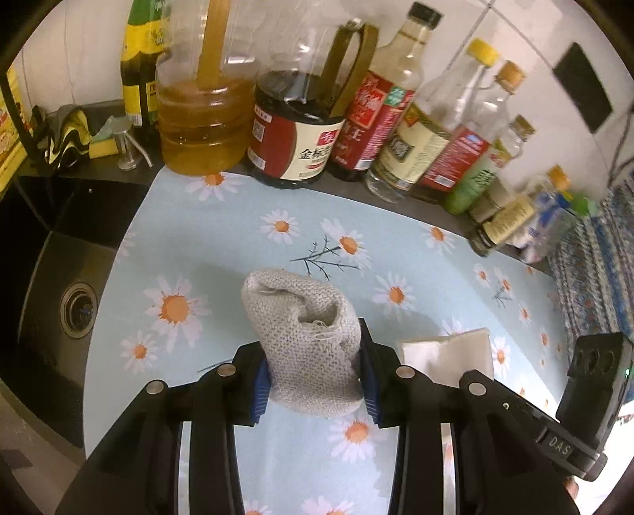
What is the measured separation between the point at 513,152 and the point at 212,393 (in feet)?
1.323

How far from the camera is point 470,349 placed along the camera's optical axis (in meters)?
0.152

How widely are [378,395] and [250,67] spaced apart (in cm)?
26.8

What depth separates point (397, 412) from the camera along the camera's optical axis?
0.061 meters

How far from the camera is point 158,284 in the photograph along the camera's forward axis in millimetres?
190

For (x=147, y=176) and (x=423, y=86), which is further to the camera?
(x=147, y=176)

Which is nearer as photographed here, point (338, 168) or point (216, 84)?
point (216, 84)

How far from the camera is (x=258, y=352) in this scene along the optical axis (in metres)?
0.091

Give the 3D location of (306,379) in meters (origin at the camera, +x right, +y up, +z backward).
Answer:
(-0.004, -0.046, -0.092)

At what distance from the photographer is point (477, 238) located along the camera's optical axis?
32.6 cm

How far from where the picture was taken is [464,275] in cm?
30.7

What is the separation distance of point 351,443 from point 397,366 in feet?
0.512

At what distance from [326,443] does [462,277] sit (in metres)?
0.272

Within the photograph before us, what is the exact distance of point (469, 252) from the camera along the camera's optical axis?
0.331 metres

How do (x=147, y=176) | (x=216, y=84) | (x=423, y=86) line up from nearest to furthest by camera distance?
(x=216, y=84), (x=423, y=86), (x=147, y=176)

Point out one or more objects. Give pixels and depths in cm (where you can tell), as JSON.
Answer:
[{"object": "daisy-print worktop", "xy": [222, 246], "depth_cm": 22.5}, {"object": "grey knitted cloth", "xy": [305, 337], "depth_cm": 9.0}, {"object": "dark sink", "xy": [59, 285]}]

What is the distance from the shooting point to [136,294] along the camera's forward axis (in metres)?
0.178

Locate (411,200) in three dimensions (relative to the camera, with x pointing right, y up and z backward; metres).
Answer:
(0.140, 0.097, -0.338)
